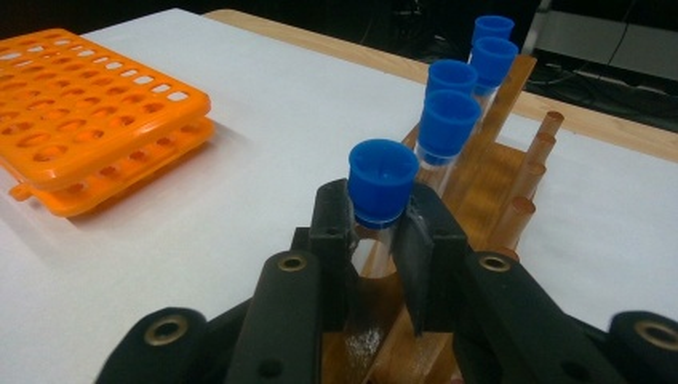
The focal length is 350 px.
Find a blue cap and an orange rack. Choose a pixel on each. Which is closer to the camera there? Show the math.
Blue cap: pixel (494, 52), depth ≈ 14.0 cm
Orange rack: pixel (103, 119), depth ≈ 23.5 cm
Comparison: 14.0 < 23.5
Closer to the camera: blue cap
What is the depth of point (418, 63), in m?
0.47
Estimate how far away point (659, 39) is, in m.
1.22
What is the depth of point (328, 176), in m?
0.27
